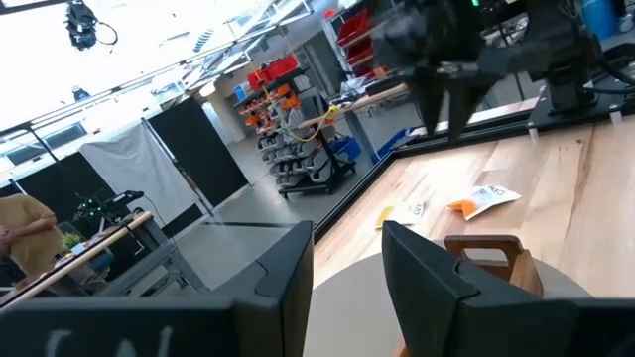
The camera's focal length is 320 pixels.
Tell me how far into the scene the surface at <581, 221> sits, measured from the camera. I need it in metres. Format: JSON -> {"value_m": 0.346}
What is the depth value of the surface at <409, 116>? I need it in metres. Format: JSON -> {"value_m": 3.789}
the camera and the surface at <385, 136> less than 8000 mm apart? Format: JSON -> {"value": true}
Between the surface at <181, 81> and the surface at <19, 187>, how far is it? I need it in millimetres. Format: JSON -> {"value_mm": 2523}
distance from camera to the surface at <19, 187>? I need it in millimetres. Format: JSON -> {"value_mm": 3367}
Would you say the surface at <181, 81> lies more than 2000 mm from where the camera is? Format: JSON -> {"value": true}
